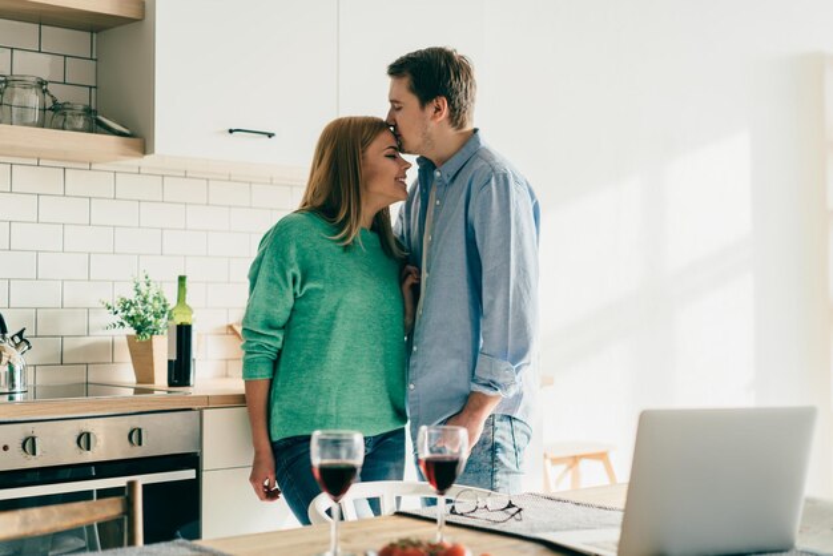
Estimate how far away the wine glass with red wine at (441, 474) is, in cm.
147.1
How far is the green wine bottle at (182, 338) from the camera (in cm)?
316.2
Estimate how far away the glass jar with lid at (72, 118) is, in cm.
317.6
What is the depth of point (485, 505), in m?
1.805
